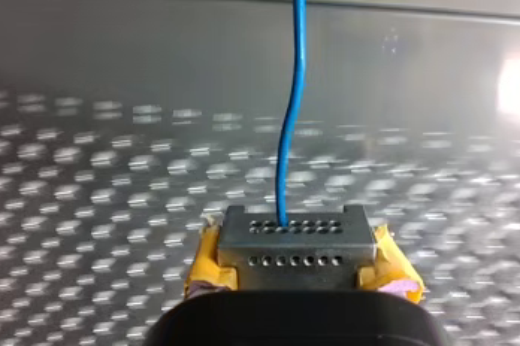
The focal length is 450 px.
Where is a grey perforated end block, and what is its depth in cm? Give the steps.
Position in the image: (308, 254)
Endpoints: (218, 247), (374, 247)
Size in the image = 374 - 218 = 156 px
True size: about 4.4 cm
Depth = focal length * true size / size in the image = 450 * 4.4 / 156 = 12.7 cm
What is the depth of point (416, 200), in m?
0.218
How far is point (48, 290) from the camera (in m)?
0.256
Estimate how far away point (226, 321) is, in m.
0.081
